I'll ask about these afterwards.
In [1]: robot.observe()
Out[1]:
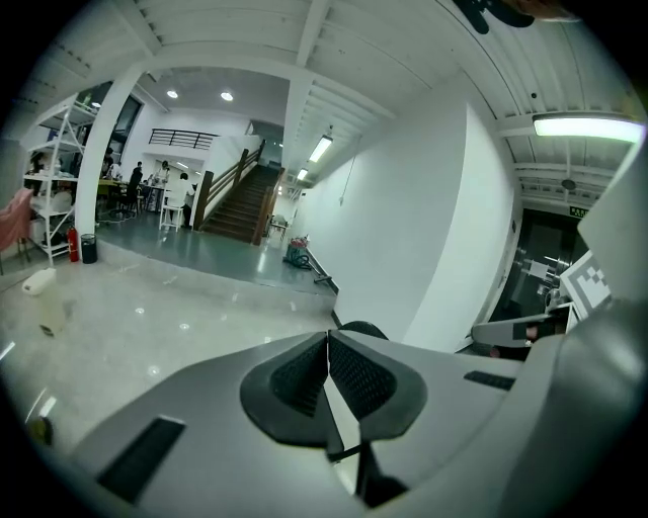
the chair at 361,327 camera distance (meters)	0.54
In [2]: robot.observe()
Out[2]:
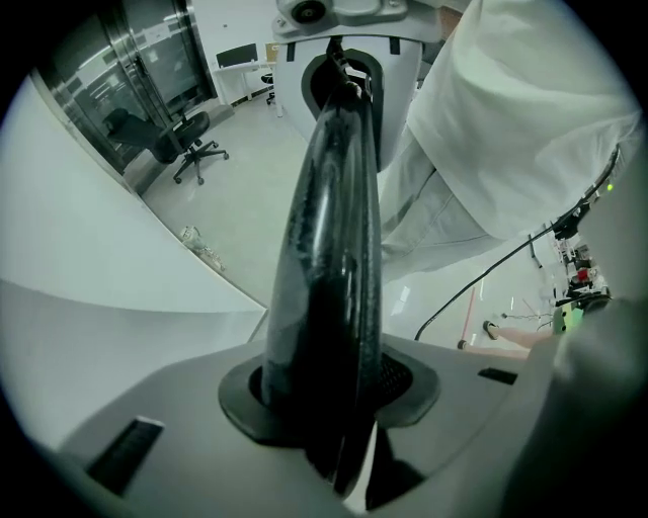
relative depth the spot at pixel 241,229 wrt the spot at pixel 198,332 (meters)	0.73
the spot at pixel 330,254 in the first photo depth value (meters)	2.44
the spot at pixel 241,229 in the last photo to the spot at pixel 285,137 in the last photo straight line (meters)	1.22
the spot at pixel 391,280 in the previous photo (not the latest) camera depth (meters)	1.15
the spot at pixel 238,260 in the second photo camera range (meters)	0.98
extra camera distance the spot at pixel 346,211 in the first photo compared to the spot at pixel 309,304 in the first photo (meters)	0.43
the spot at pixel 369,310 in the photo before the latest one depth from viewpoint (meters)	1.31
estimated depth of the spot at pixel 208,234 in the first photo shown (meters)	2.73
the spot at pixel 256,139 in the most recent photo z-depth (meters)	1.42
